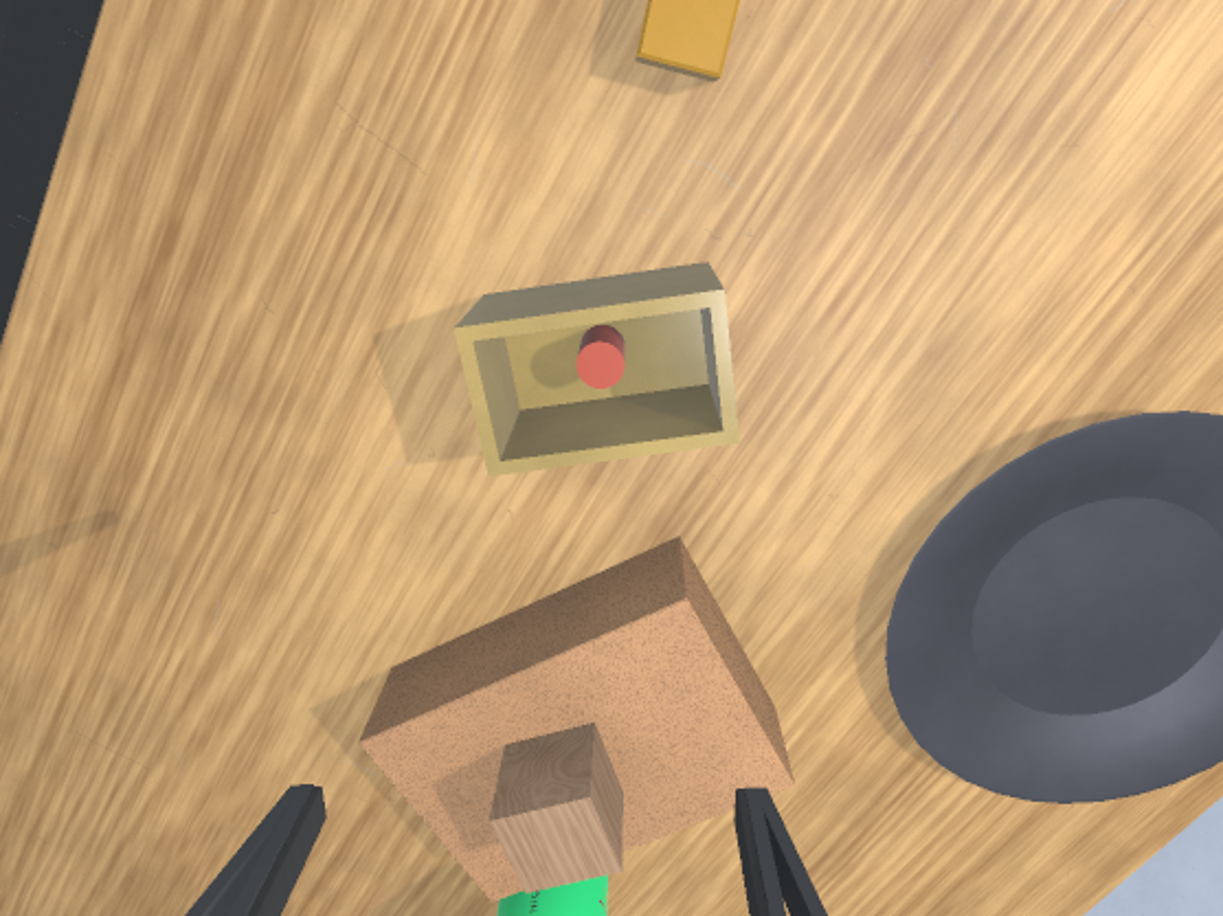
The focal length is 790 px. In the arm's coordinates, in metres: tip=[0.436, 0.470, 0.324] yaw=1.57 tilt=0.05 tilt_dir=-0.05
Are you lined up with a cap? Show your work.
Cap: pixel (600, 356)
Spot straight below the gripper: (605, 299)
Error right in the image ≈ -0.001 m
Error up in the image ≈ -0.017 m
Image right, in the arm's axes = (cos(yaw), sin(yaw)) = (cos(1.57), sin(1.57)) = (0.001, 1.000)
Image up, in the arm's axes = (-sin(yaw), cos(yaw)) = (-1.000, 0.001)
Move = error right * image right + error up * image up = -0.001 * (0.001, 1.000) + (-0.017) * (-1.000, 0.001) = (0.017, -0.001) m
New position = tip + move = (0.436, 0.470) + (0.017, -0.001) = (0.453, 0.469) m
Length of the move = sqrt(0.017^2 + (-0.001)^2) = 0.017 m
Lined up (within 0.02 m)? 0.017 < 0.02, so yes
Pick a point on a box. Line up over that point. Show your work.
Box: pixel (576, 671)
Spot straight below the gripper: (605, 299)
Error right in the image ≈ -0.012 m
Error up in the image ≈ -0.159 m
Image right, in the arm's axes = (cos(yaw), sin(yaw)) = (cos(1.57), sin(1.57)) = (0.001, 1.000)
Image up, in the arm's axes = (-sin(yaw), cos(yaw)) = (-1.000, 0.001)
Move = error right * image right + error up * image up = -0.012 * (0.001, 1.000) + (-0.159) * (-1.000, 0.001) = (0.159, -0.012) m
New position = tip + move = (0.436, 0.470) + (0.159, -0.012) = (0.595, 0.458) m
Length of the move = sqrt(0.159^2 + (-0.012)^2) = 0.159 m
Already lined up (within 0.02 m)? 0.159 >= 0.02, so no
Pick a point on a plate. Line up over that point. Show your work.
Plate: pixel (1118, 607)
Spot straight below the gripper: (605, 299)
Error right in the image ≈ 0.270 m
Error up in the image ≈ -0.157 m
Image right, in the arm's axes = (cos(yaw), sin(yaw)) = (cos(1.57), sin(1.57)) = (0.001, 1.000)
Image up, in the arm's axes = (-sin(yaw), cos(yaw)) = (-1.000, 0.001)
Move = error right * image right + error up * image up = 0.270 * (0.001, 1.000) + (-0.157) * (-1.000, 0.001) = (0.157, 0.270) m
New position = tip + move = (0.436, 0.470) + (0.157, 0.270) = (0.593, 0.740) m
Length of the move = sqrt(0.157^2 + 0.270^2) = 0.312 m
Already lined up (within 0.02 m)? 0.312 >= 0.02, so no
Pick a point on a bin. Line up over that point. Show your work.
Bin: pixel (582, 420)
Spot straight below the gripper: (605, 299)
Error right in the image ≈ -0.009 m
Error up in the image ≈ -0.047 m
Image right, in the arm's axes = (cos(yaw), sin(yaw)) = (cos(1.57), sin(1.57)) = (0.001, 1.000)
Image up, in the arm's axes = (-sin(yaw), cos(yaw)) = (-1.000, 0.001)
Move = error right * image right + error up * image up = -0.009 * (0.001, 1.000) + (-0.047) * (-1.000, 0.001) = (0.047, -0.009) m
New position = tip + move = (0.436, 0.470) + (0.047, -0.009) = (0.483, 0.461) m
Length of the move = sqrt(0.047^2 + (-0.009)^2) = 0.048 m
Already lined up (within 0.02 m)? 0.048 >= 0.02, so no
